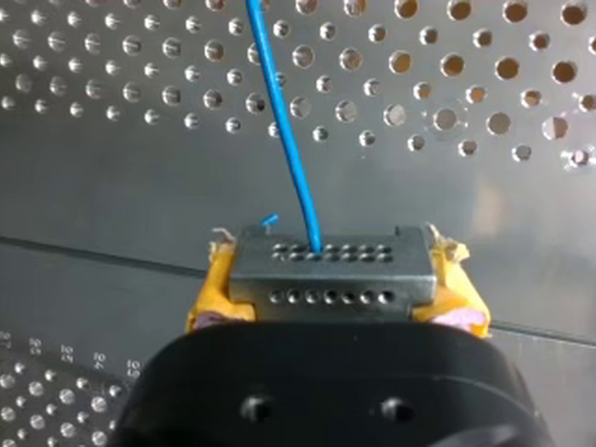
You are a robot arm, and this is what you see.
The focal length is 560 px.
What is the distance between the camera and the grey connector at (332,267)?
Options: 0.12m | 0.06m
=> 0.12m
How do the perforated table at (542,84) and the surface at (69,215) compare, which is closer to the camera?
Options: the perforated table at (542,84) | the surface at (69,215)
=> the perforated table at (542,84)
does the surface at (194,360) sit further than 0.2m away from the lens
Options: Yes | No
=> No
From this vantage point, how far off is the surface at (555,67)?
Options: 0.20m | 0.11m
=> 0.20m
